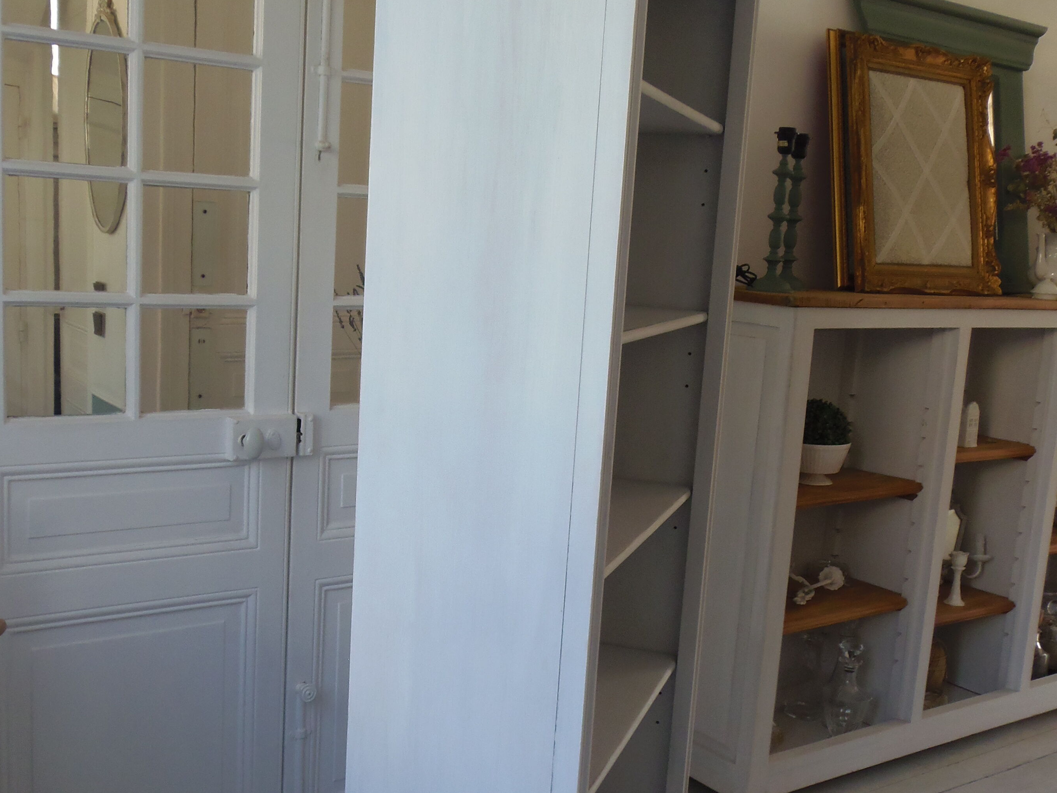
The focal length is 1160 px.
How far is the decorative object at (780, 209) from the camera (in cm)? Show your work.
Edge pixels: (779, 127), (773, 291)
Actual span ≈ 40.2 cm
Span in the image = √((779 - 773)² + (291 - 127)²) = 164 px
Distance from the camera = focal length × actual span / span in the image = 1160 × 40.2 / 164 = 284.3 cm
